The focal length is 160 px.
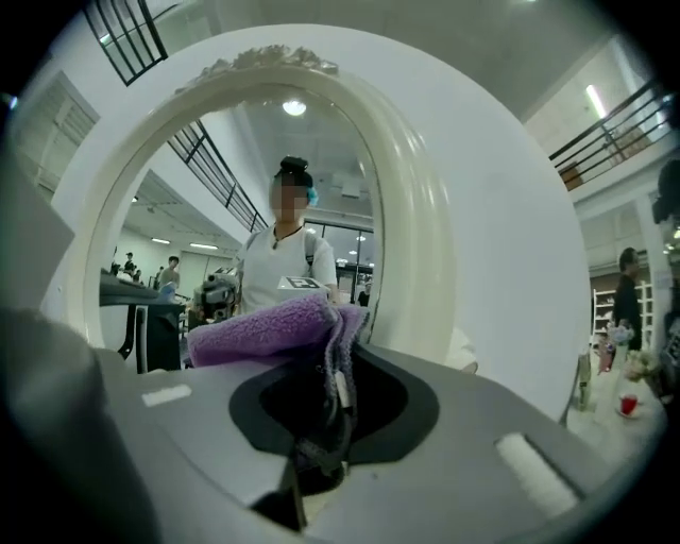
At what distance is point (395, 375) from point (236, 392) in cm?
6.6

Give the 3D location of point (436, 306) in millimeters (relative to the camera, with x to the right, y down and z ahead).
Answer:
(68, 28, 102)

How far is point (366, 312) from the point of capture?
10.6 cm

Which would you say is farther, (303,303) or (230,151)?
(230,151)

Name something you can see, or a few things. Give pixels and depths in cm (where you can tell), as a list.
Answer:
- cloth (267,328): 7.9 cm
- mirror (211,244)

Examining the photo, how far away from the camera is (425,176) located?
4.66 inches

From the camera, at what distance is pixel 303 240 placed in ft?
2.059

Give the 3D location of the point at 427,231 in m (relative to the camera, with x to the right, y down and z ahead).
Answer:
(0.067, -0.027, 0.112)

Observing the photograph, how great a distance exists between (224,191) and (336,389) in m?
4.431

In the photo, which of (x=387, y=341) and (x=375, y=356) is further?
(x=387, y=341)

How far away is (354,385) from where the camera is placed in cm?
8.0

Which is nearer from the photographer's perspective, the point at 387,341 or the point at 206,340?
the point at 206,340

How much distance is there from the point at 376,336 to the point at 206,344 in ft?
0.376

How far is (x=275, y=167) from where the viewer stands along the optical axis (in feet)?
14.526

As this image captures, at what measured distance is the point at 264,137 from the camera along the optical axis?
334.3 cm

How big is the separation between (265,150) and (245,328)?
17.729ft

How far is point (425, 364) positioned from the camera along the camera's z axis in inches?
2.73

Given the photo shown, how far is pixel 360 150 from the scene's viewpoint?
6.24 inches
